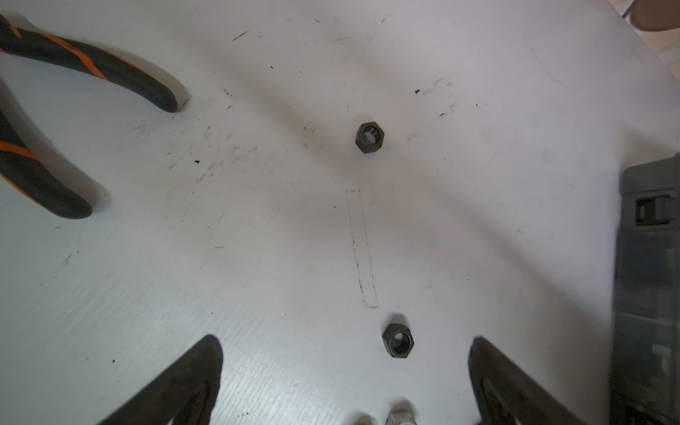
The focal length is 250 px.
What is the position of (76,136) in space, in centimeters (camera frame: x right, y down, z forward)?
(-17.0, -4.6, 16.7)

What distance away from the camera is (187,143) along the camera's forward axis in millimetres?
181

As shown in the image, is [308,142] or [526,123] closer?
[308,142]

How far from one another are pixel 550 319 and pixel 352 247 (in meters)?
0.208

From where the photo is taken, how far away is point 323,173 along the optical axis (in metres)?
0.201

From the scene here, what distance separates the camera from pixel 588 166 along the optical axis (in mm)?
266

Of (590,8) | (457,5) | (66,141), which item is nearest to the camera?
(66,141)

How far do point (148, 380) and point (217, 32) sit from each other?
23.2cm

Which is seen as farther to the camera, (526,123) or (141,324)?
(526,123)

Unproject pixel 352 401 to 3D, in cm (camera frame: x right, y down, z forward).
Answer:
(1.0, 13.4, 19.1)

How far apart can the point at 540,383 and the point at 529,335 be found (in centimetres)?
4.2

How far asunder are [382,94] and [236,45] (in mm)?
122

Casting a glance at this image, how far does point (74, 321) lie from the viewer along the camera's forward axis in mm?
159

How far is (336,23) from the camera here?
215mm

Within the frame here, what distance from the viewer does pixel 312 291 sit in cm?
19.1

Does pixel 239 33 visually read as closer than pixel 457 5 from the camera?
Yes

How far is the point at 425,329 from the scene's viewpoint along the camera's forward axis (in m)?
0.208

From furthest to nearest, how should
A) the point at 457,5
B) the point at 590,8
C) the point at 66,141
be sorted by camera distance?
1. the point at 590,8
2. the point at 457,5
3. the point at 66,141

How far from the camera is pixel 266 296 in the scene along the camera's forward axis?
184 mm

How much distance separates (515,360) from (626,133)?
28.2cm

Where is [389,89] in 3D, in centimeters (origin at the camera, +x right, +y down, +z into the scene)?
(4.4, -10.1, 22.0)

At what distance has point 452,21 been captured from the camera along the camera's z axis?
243 millimetres

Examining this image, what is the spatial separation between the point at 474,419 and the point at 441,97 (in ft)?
0.872
